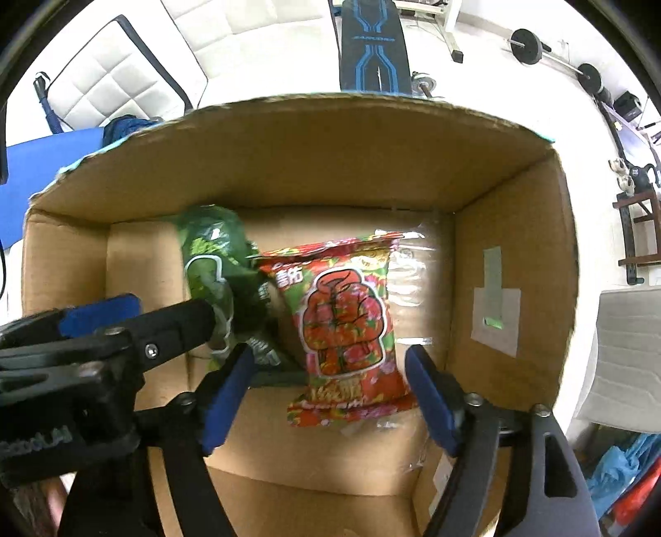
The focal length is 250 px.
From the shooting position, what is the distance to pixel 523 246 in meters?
0.079

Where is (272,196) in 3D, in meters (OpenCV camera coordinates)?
(-0.032, -0.046, 0.134)

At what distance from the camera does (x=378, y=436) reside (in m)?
0.156

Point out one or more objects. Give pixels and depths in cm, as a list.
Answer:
- red snack bag (347,326): 12.4 cm
- open cardboard box (288,174): 10.5 cm

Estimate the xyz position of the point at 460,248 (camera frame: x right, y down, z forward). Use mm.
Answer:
(78, -18, 138)

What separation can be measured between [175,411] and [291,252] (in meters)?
0.088

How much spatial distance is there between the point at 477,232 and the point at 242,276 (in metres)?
0.128

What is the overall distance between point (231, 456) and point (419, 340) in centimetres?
18.1

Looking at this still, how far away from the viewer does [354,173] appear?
10.2 cm

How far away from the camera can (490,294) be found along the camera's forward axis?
105 mm

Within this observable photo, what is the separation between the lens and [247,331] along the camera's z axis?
13.1 centimetres

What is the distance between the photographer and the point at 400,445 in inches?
6.03

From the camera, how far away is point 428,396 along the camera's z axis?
87 mm

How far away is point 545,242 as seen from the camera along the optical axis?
65 mm

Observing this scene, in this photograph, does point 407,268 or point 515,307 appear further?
point 407,268

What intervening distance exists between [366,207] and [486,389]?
0.120m

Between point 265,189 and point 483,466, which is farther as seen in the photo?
point 265,189

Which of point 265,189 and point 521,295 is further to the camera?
point 265,189
